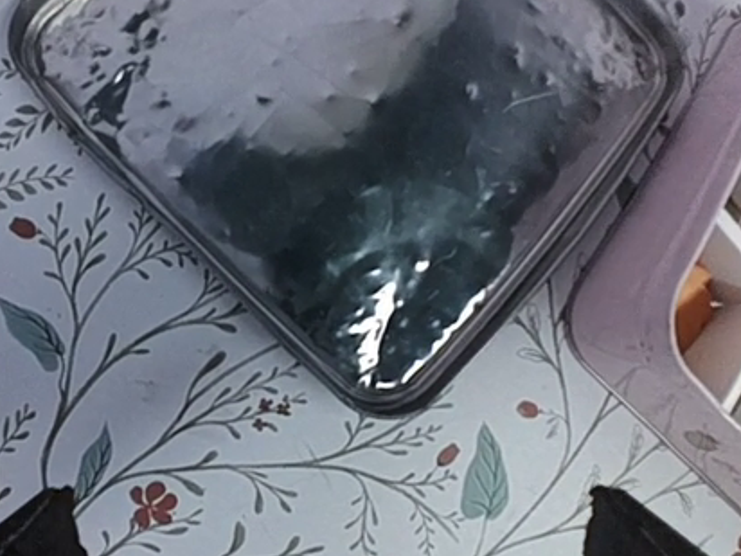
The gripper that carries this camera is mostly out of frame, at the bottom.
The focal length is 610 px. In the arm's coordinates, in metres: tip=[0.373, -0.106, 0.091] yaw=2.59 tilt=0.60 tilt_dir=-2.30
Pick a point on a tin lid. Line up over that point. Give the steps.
Tin lid: at (333, 47)
Spot straight below the gripper: (299, 431)
Offset right in the picture ≈ 0.011 m
Offset up in the picture ≈ 0.123 m
Picture right, in the arm's axes = (cos(yaw), sin(yaw)) = (cos(2.59), sin(2.59)) = (-0.852, 0.524)
Picture up, in the arm's axes = (-sin(yaw), cos(yaw)) = (-0.524, -0.852)
Move = offset right × picture right + offset up × picture up = 0.011 × (-0.852, 0.524) + 0.123 × (-0.524, -0.852) = (-0.074, -0.099) m
Target = tip + move = (0.373, -0.106) + (-0.074, -0.099) = (0.299, -0.205) m
Distance to move = √((-0.074)² + (-0.099)²) = 0.124 m
Lined up to begin with (within 0.02 m)? 0.124 ≥ 0.02, so no
